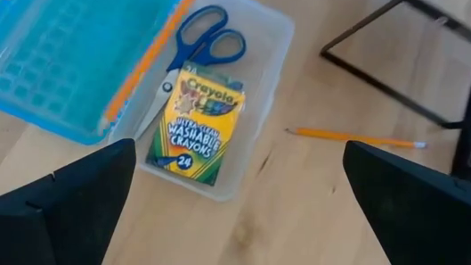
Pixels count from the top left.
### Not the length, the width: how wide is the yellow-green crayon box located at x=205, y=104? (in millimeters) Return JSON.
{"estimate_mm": 72}

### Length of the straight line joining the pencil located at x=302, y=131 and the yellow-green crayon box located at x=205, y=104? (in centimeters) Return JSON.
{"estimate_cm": 13.0}

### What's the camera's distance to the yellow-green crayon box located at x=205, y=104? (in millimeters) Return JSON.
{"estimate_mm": 290}

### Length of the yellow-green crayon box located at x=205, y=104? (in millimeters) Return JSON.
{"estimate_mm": 118}

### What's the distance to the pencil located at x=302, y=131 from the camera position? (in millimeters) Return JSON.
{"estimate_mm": 343}

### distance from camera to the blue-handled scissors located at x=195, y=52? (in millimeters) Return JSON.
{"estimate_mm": 335}

